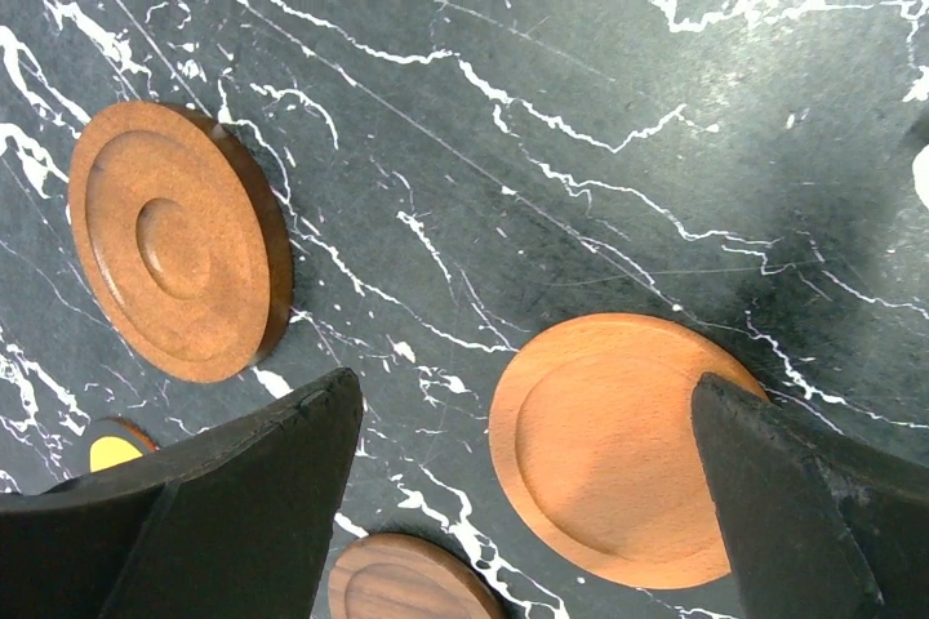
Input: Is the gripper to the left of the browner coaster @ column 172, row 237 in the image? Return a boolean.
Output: False
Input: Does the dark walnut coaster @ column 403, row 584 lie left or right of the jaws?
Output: left
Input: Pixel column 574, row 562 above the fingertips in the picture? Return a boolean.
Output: False
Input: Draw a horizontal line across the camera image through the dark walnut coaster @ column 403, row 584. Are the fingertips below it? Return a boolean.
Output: False
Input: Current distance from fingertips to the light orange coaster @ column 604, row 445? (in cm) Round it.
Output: 3
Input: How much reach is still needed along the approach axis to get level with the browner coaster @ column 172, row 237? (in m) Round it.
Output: 0.08
